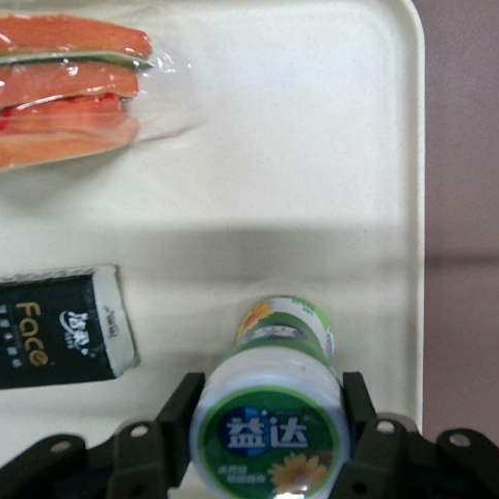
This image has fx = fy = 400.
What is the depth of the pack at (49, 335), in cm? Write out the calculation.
True size: about 5.3 cm
Edges: (43, 274), (54, 385)
Size in pixels = sqrt((54 - 43)^2 + (385 - 274)^2) = 112 px
Depth = focal length * true size / size in pixels = 400 * 5.3 / 112 = 18.9 cm
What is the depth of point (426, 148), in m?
0.19
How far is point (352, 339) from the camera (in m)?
0.21
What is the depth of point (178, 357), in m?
0.22
